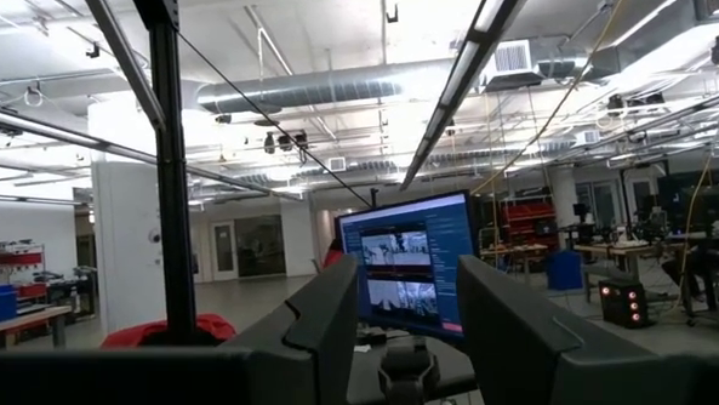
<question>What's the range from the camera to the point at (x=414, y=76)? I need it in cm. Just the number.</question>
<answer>359</answer>
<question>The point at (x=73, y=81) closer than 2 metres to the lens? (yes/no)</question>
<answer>No</answer>
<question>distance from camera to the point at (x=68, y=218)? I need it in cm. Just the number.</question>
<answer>566</answer>
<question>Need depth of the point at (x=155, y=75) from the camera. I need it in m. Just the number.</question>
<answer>0.66</answer>
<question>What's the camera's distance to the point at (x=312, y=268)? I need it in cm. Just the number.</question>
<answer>604</answer>
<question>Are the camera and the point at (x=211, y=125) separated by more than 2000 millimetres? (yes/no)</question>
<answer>Yes</answer>
